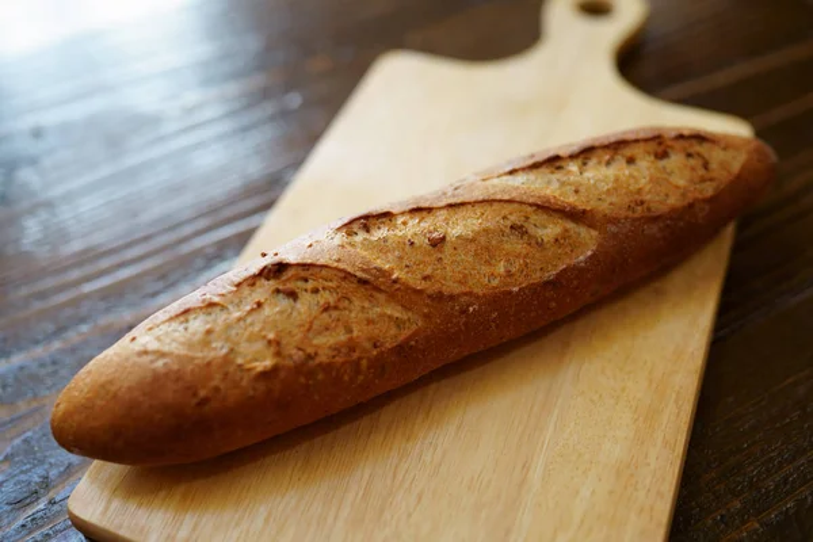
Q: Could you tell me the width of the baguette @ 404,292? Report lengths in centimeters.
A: 6.8cm
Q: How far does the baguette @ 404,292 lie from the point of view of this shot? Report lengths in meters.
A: 0.416m
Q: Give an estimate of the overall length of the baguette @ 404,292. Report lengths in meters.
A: 0.310m
